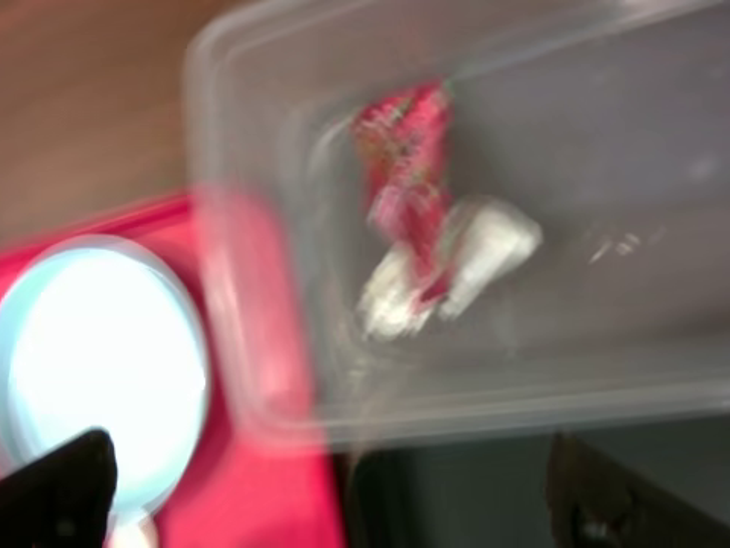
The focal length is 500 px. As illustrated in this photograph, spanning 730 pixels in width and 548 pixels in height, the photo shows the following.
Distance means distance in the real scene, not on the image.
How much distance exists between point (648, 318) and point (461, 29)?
6.92 inches

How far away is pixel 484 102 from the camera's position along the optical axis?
0.28 metres

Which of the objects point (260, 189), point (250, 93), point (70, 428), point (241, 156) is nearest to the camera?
point (250, 93)

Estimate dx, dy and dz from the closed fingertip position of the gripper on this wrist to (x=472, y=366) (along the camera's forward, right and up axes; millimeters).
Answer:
(180, 65, -16)

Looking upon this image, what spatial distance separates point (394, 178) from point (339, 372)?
0.11m

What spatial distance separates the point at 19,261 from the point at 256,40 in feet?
0.87

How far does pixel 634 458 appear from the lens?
0.25 metres

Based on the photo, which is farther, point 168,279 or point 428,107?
point 168,279

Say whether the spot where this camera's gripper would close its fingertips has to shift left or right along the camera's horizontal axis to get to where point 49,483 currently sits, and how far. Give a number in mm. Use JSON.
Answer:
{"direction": "left", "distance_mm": 39}

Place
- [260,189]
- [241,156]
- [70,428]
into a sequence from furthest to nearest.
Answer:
[70,428] > [260,189] > [241,156]

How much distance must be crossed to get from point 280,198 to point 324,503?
179mm

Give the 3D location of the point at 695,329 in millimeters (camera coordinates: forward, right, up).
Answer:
(253, 162, -27)

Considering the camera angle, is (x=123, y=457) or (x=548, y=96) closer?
(x=548, y=96)

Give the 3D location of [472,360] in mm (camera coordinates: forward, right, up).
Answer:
(275, 58, -47)

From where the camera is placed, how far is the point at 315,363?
0.938 ft

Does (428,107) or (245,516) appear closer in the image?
(428,107)

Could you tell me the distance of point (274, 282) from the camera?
29.4 cm

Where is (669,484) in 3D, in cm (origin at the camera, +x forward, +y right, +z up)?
(24.9, 14.7, -10.2)

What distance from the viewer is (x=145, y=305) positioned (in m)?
0.31

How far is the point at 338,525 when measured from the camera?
276 mm

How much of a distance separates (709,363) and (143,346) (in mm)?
318

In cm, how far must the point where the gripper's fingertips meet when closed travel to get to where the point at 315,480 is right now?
21.2

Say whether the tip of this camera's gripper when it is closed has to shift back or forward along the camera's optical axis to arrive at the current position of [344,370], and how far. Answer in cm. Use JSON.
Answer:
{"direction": "forward", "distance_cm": 19.0}

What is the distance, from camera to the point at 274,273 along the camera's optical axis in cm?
29.3

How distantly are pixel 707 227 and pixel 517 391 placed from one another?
4.86 inches

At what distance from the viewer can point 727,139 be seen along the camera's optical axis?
0.835 ft

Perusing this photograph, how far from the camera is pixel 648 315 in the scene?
0.26m
